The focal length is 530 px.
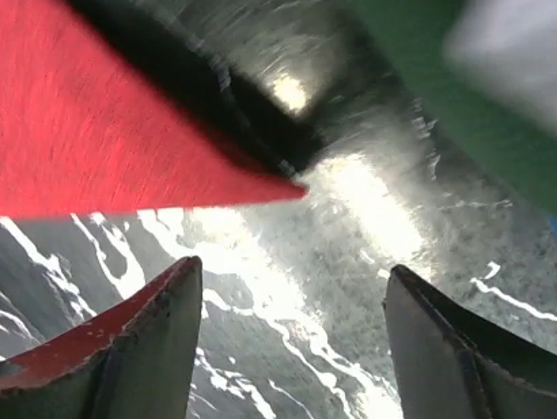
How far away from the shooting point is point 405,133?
16.1 centimetres

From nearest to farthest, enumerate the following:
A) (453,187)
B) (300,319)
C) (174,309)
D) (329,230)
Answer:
(174,309), (453,187), (329,230), (300,319)

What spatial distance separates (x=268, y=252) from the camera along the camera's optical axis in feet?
0.654

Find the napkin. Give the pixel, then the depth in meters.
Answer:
(4,80), 0.188 meters

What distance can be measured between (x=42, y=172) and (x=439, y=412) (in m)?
0.166

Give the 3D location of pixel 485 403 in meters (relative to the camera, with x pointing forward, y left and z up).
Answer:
(0.070, -0.028, -0.026)

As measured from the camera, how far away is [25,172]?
0.668ft

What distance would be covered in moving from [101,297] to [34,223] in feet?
0.141

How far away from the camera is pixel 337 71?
0.158 metres

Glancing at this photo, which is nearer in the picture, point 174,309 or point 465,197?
point 174,309

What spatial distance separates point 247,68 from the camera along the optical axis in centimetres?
16.6

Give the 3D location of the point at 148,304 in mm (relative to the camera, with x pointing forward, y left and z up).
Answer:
(111, 27, -20)

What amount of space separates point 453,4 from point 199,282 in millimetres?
97

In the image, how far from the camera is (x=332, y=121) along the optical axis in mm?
166

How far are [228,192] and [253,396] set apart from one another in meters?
0.115

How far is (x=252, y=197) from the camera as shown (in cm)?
17.2

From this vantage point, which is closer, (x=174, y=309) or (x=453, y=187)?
(x=174, y=309)

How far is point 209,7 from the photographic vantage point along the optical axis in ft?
0.527
